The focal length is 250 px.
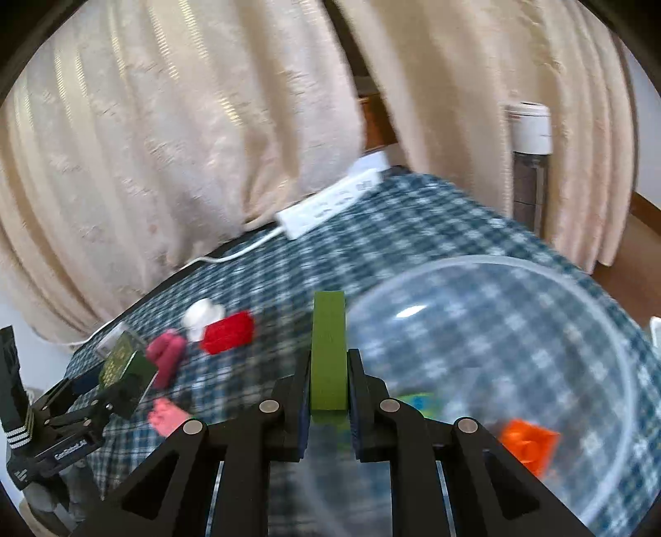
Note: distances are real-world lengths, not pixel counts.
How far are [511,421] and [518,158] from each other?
0.477 m

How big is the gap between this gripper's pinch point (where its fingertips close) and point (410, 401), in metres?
0.057

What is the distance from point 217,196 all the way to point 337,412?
0.391m

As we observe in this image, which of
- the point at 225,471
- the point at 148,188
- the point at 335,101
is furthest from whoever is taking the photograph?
the point at 148,188

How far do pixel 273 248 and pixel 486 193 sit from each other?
0.405 m

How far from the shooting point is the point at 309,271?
31.1 centimetres

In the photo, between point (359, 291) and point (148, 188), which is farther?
point (148, 188)

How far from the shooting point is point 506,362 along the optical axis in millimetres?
144

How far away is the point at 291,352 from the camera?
22.7cm

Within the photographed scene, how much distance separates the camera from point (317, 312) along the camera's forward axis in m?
0.116

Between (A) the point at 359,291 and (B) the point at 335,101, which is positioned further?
(B) the point at 335,101

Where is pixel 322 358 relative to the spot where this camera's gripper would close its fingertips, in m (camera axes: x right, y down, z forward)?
(-0.005, -0.009, -0.028)

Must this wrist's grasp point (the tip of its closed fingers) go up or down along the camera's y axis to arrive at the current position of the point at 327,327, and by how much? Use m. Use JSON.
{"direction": "up", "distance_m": 0.021}

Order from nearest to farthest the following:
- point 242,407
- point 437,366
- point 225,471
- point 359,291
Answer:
point 225,471 < point 437,366 < point 242,407 < point 359,291

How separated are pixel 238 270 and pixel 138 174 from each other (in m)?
0.293

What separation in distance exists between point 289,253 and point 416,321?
0.728ft

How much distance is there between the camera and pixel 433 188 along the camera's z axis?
35.5 centimetres

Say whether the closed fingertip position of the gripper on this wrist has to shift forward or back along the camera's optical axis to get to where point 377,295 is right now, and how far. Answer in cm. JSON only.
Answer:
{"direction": "forward", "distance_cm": 6.6}

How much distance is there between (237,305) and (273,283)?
0.056 m

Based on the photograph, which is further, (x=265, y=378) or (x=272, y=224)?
(x=272, y=224)

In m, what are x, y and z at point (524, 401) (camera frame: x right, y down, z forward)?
(0.125, 0.072, 0.119)

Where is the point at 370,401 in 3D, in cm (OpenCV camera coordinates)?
(1.3, 3.7, 7.9)

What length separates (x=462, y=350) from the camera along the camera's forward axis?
0.547 feet

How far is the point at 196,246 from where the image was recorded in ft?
1.562

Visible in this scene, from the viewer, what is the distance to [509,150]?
31.3 cm

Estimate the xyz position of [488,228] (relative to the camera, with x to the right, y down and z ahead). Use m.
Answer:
(0.176, -0.071, 0.244)

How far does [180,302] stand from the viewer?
0.398 meters
